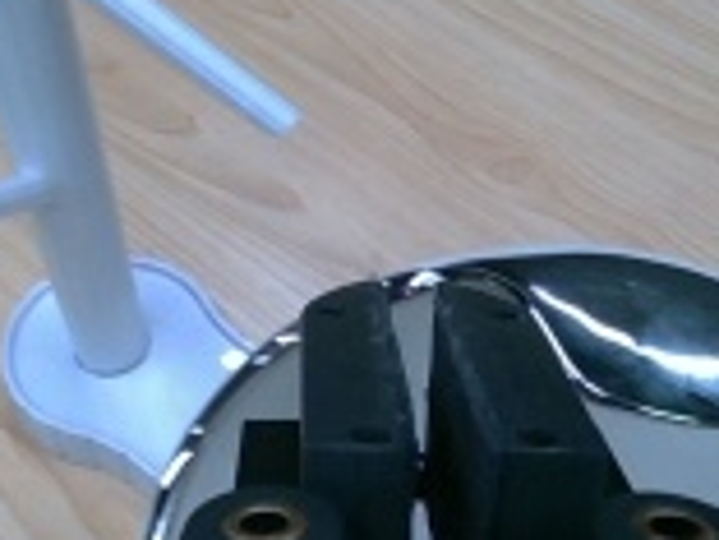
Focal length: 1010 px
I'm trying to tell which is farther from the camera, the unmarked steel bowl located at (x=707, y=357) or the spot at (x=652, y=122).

spot at (x=652, y=122)

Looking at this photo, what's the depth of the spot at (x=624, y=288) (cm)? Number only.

14.6

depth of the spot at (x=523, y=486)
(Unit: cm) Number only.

7.7

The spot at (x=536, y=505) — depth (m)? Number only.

0.077

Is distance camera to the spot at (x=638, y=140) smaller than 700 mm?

Yes.

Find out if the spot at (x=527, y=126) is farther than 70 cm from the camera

No.

